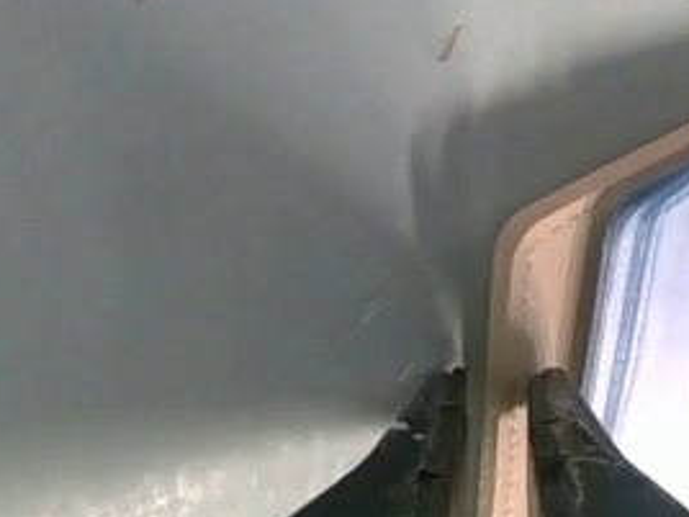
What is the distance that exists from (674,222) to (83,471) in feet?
0.264

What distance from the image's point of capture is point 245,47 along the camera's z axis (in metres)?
0.109

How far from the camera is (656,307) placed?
0.154m

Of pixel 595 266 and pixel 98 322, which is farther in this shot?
pixel 595 266

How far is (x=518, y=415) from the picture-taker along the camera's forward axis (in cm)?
15.3

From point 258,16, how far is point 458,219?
0.134ft

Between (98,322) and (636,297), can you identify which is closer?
(98,322)

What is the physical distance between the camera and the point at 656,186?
14.6 centimetres

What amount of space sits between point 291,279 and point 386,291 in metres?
0.014

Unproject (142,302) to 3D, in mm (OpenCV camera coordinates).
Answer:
(-20, 4, 116)

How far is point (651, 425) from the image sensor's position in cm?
16.9

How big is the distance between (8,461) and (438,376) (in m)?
0.053

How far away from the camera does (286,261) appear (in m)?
0.124

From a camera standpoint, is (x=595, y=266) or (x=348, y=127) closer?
(x=348, y=127)

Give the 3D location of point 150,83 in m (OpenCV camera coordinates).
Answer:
(-0.017, -0.016, 0.105)

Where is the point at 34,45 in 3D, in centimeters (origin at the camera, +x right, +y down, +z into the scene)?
(-2.6, -1.8, 9.8)

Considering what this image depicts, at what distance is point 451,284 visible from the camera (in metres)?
0.141

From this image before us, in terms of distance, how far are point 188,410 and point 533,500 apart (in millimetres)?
40

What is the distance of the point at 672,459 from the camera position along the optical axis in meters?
0.179

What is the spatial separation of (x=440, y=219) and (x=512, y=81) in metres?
0.019

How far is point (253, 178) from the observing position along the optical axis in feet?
0.383
